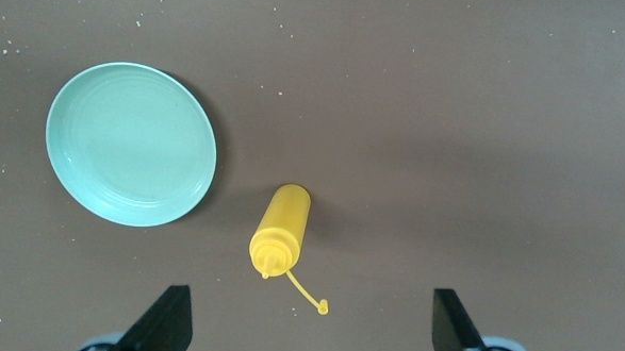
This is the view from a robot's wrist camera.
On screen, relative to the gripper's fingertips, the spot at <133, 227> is higher.
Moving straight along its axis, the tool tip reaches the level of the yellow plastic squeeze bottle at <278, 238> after 0.212 m.
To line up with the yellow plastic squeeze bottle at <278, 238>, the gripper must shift left.
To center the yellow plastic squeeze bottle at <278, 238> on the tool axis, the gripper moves 0.047 m to the left and 0.049 m down.
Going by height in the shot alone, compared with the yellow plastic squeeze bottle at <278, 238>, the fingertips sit lower.
